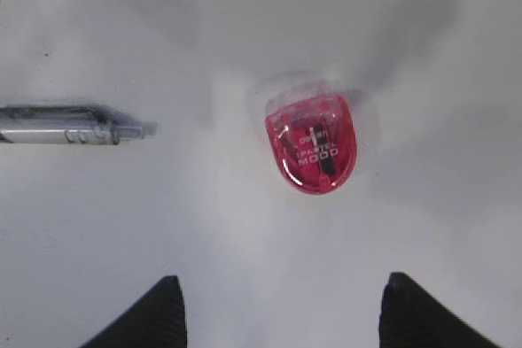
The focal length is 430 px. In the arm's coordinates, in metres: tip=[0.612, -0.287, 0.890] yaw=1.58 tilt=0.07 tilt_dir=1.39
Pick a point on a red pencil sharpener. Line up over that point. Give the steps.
Red pencil sharpener: pixel (310, 132)
Going straight down, the gripper lands at: (264, 167)
Offset right in the picture: about 0.019 m
Offset up in the picture: about 0.021 m
Picture right, in the arm's axes = (cos(yaw), sin(yaw)) = (cos(1.58), sin(1.58)) = (-0.009, 1.000)
Picture up, in the arm's axes = (-sin(yaw), cos(yaw)) = (-1.000, -0.009)
Move = offset right * picture right + offset up * picture up = 0.019 * (-0.009, 1.000) + 0.021 * (-1.000, -0.009) = (-0.021, 0.019) m
Target = tip + move = (0.612, -0.287) + (-0.021, 0.019) = (0.591, -0.268) m
Distance to move = sqrt((-0.021)^2 + 0.019^2) = 0.028 m
Lined up already (within 0.02 m)? 0.028 >= 0.02, so no
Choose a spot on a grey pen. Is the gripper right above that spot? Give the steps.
Grey pen: pixel (59, 124)
Going straight down, the gripper lands at: (264, 167)
Offset right in the picture: about -0.085 m
Offset up in the picture: about 0.024 m
Picture right, in the arm's axes = (cos(yaw), sin(yaw)) = (cos(1.58), sin(1.58)) = (-0.009, 1.000)
Picture up, in the arm's axes = (-sin(yaw), cos(yaw)) = (-1.000, -0.009)
Move = offset right * picture right + offset up * picture up = -0.085 * (-0.009, 1.000) + 0.024 * (-1.000, -0.009) = (-0.023, -0.085) m
Target = tip + move = (0.612, -0.287) + (-0.023, -0.085) = (0.589, -0.372) m
Distance to move = sqrt((-0.023)^2 + (-0.085)^2) = 0.088 m
Lined up (within 0.02 m)? 0.088 >= 0.02, so no
